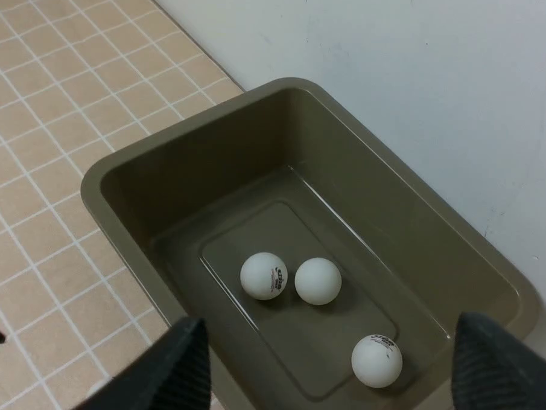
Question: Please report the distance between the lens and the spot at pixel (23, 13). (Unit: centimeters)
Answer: 68.8 centimeters, roughly.

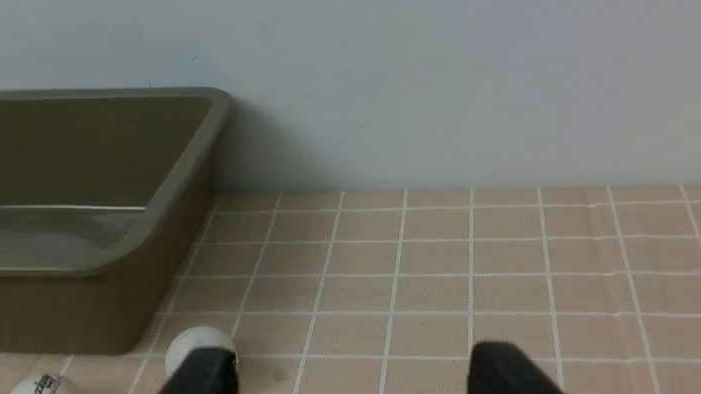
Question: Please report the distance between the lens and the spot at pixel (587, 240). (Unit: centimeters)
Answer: 59.7 centimeters, roughly.

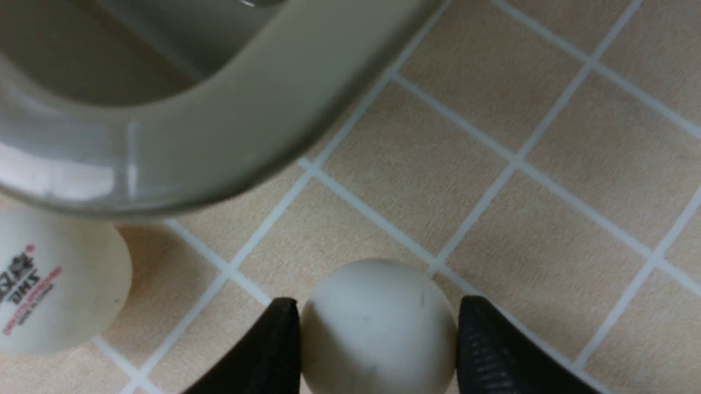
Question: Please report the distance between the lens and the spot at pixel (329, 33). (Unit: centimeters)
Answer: 6.3 centimeters, roughly.

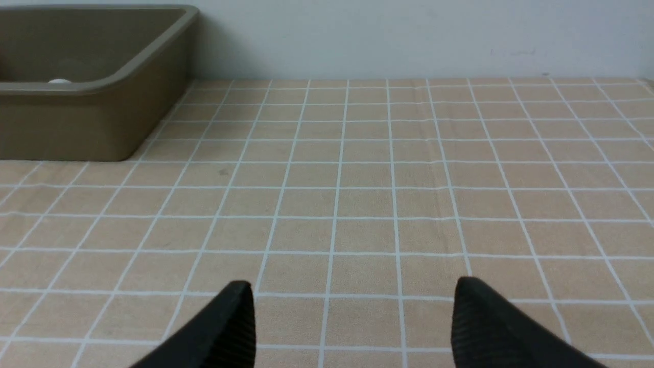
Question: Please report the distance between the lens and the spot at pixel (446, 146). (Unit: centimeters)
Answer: 43.9 centimeters, roughly.

